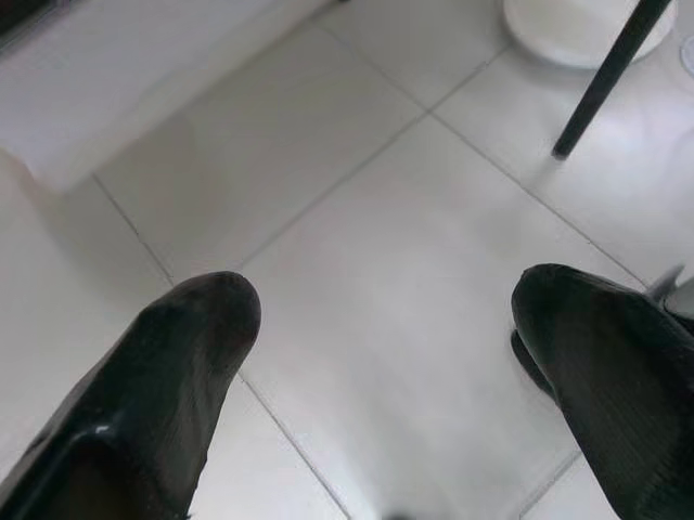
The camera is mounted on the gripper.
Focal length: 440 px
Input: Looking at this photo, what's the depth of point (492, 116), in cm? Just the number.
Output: 84.0
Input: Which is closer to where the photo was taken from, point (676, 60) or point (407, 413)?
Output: point (407, 413)
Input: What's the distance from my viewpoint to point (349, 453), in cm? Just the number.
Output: 62.8
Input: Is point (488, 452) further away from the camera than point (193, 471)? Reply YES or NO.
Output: YES
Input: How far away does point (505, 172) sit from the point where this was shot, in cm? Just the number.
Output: 79.2
